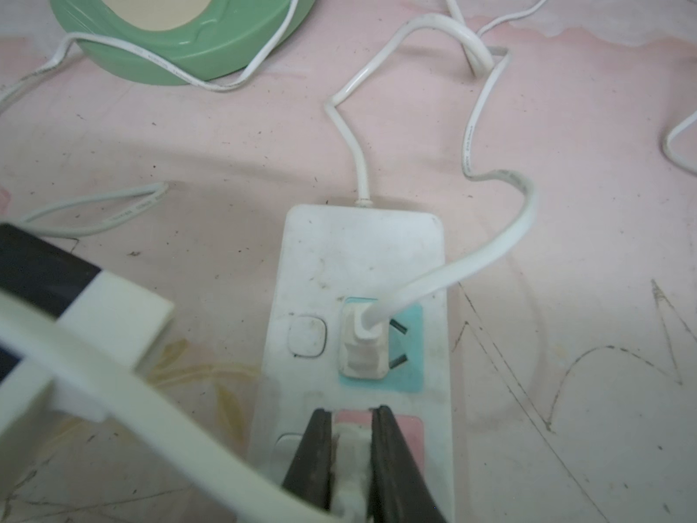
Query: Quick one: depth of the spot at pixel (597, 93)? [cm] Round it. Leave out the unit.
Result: 20
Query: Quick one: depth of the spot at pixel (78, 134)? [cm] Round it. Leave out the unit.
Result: 20
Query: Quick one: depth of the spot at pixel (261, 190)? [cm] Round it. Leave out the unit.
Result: 18
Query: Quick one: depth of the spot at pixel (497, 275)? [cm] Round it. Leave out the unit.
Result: 16
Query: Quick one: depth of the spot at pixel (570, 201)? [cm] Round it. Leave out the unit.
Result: 18
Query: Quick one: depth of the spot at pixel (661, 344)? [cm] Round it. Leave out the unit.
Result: 15
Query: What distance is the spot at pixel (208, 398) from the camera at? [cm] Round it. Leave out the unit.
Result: 14
